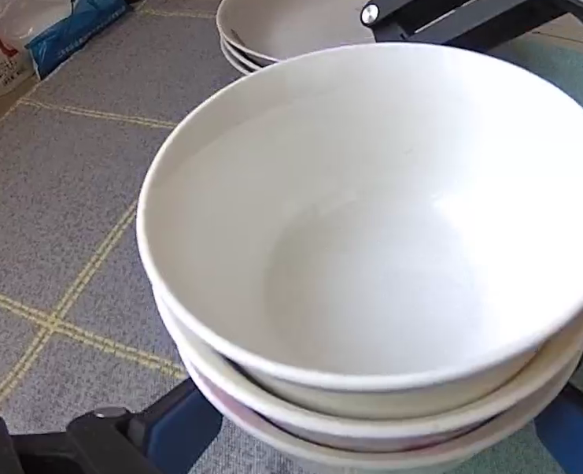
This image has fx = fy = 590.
[request] I want to know how far the surface at [492, 472] is from the camera.
(A) 110 mm (B) 327 mm (C) 64 mm (D) 190 mm
[reply] (D)
[request] From where the camera stands, is the surface at [227, 249] or the surface at [114, 86] closer?
(A) the surface at [114, 86] (B) the surface at [227, 249]
[reply] (B)
[request] Between the surface at [248, 280] and the surface at [227, 249], how far is it? No need to be exact.
[reply] 9 mm
[request] Determine whether the surface at [248, 280] or the surface at [542, 353] is closer to the camera.
(A) the surface at [248, 280] (B) the surface at [542, 353]
[reply] (B)
[request] depth from camera for the surface at [254, 328]
(A) 137 mm (B) 48 mm (C) 81 mm
[reply] (A)
[request] What depth does the camera see the surface at [119, 111] at?
(A) 135 mm (B) 613 mm (C) 370 mm (D) 224 mm
[reply] (C)
